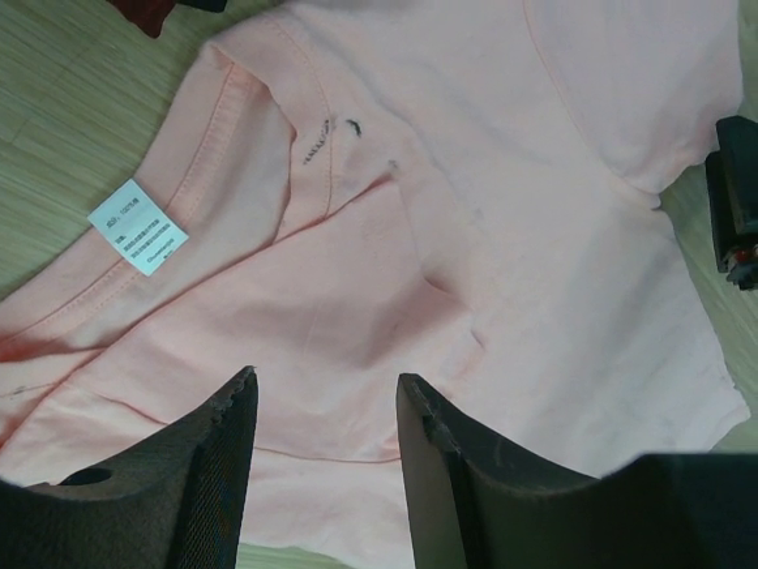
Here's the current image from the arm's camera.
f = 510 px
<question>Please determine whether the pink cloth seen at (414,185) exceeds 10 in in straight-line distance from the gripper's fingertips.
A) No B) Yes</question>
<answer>A</answer>
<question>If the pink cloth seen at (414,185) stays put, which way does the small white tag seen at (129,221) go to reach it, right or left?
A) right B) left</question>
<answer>A</answer>
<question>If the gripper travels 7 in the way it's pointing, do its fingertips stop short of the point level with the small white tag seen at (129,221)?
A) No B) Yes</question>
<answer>A</answer>
